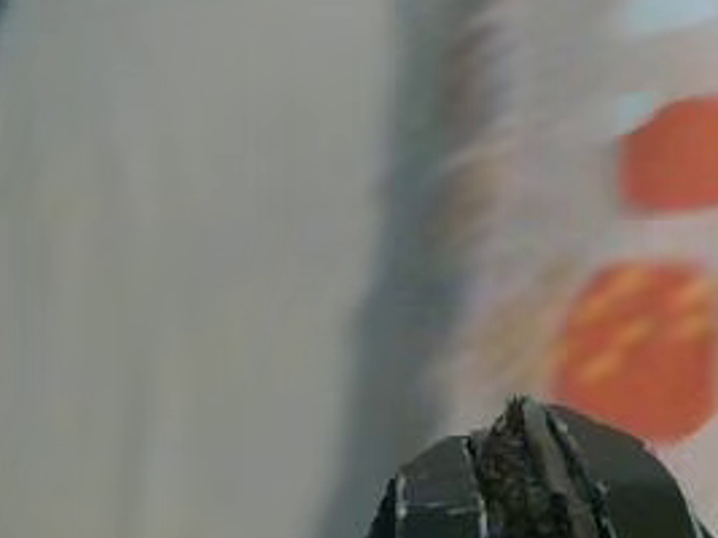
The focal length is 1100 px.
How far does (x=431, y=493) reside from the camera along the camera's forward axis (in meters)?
0.083

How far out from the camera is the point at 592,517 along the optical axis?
77mm

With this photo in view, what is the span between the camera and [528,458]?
0.087 meters

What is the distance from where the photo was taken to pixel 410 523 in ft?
0.257

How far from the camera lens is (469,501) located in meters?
0.081
